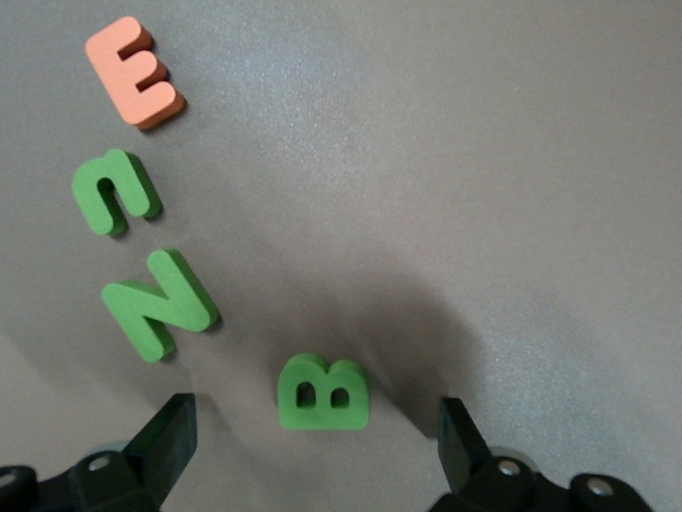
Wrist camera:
The left/right gap between the gripper fingers and the orange letter measures 6.0 centimetres left.
From the lens, the orange letter is about 13.5 centimetres away.
For the fingers to point right at the orange letter, the wrist-cam view says move up.
